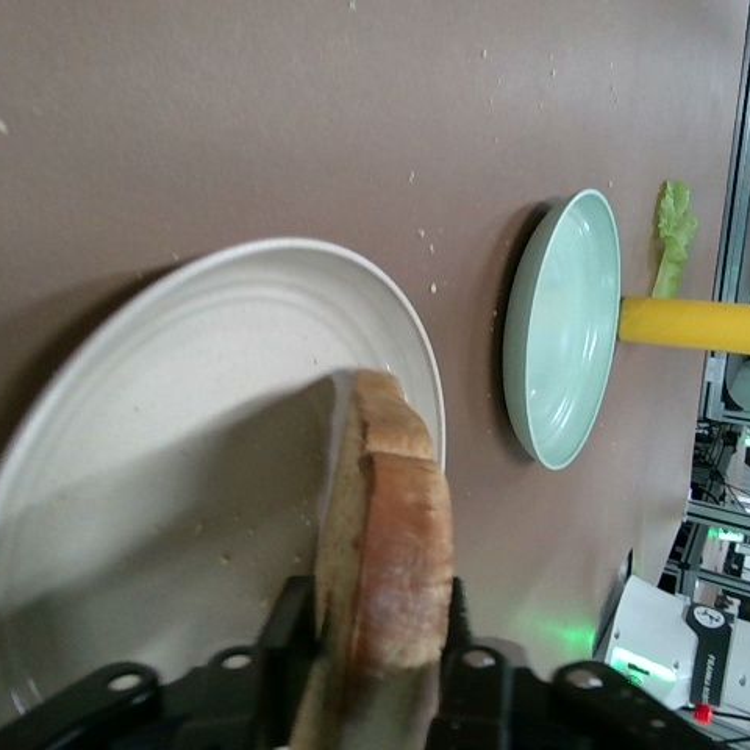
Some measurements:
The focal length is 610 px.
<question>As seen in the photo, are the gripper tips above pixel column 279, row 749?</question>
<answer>Yes.</answer>
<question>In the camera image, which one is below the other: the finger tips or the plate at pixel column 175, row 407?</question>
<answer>The finger tips.</answer>
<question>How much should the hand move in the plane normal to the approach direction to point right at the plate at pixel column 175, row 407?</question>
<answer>2.5 in left, 2.1 in up.</answer>
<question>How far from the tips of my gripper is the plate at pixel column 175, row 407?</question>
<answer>3.4 in.</answer>
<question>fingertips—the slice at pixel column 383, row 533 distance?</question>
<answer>1.6 in.</answer>
